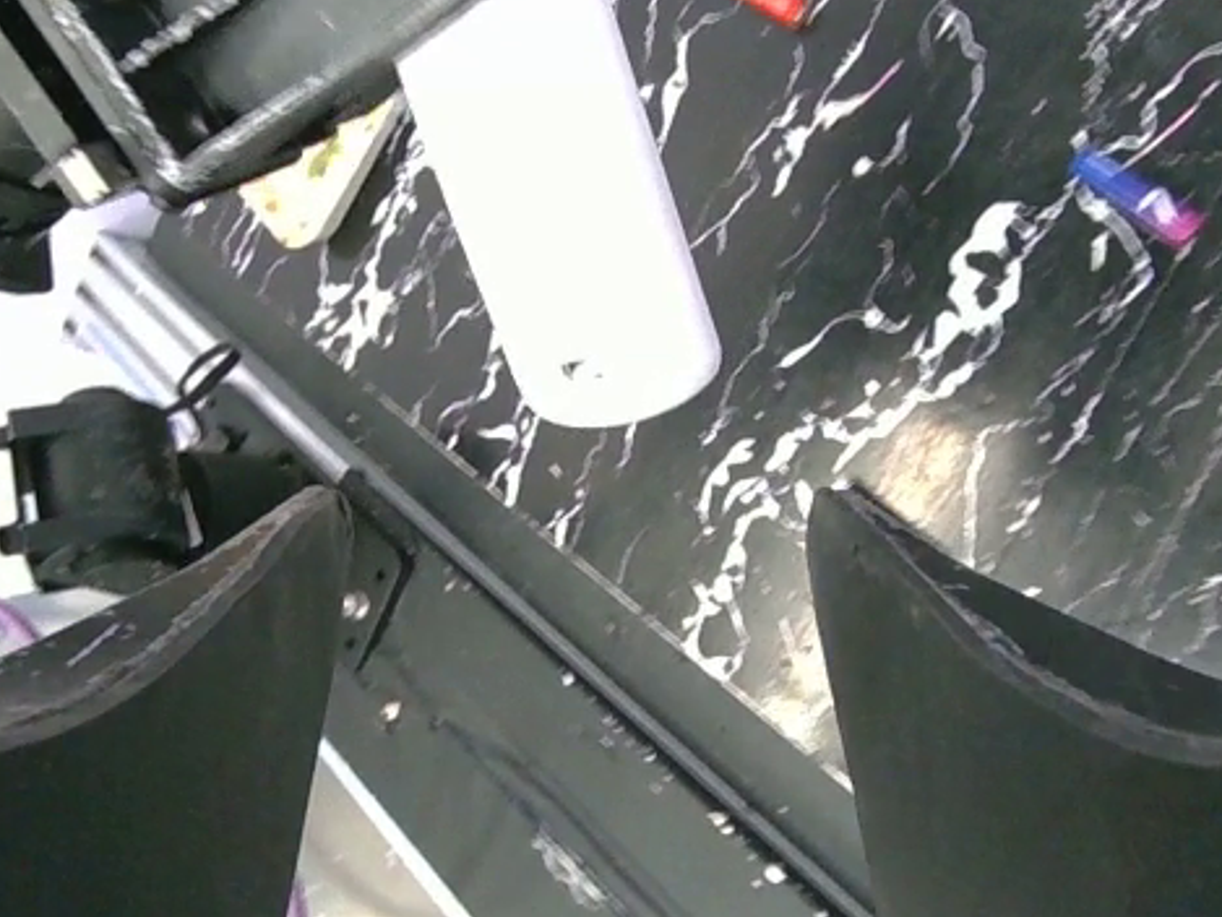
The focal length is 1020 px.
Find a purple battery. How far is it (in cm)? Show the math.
Position in the image: (1147, 204)
Edges: (1078, 156), (1193, 236)
Apparent size = √((1193 − 1078)² + (236 − 156)²) = 140 px
Actual size ≈ 4.4 cm
Depth = focal length × actual size ÷ apparent size = 1020 × 4.4 ÷ 140 = 32.1 cm
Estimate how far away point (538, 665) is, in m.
0.44
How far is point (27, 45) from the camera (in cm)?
19.4
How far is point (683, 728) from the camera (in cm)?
40.2
